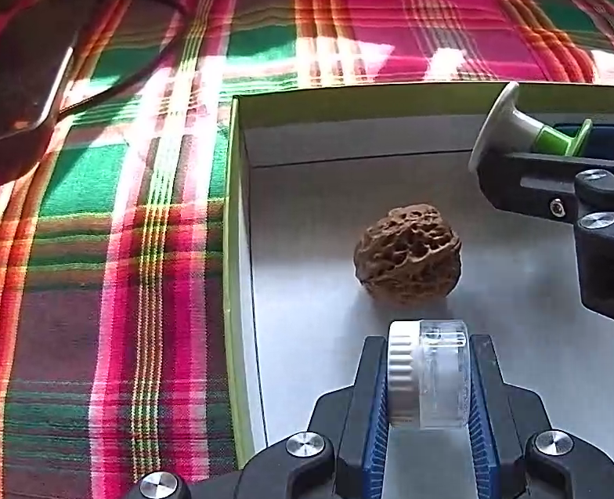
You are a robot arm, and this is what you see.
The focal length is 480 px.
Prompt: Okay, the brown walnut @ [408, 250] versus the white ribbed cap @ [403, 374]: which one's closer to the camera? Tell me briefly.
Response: Pretty sure it's the white ribbed cap.

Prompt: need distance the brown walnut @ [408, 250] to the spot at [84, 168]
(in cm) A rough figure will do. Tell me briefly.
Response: It comes to 14 centimetres.

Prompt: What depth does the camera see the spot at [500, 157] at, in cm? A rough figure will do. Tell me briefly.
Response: Its depth is about 13 centimetres.

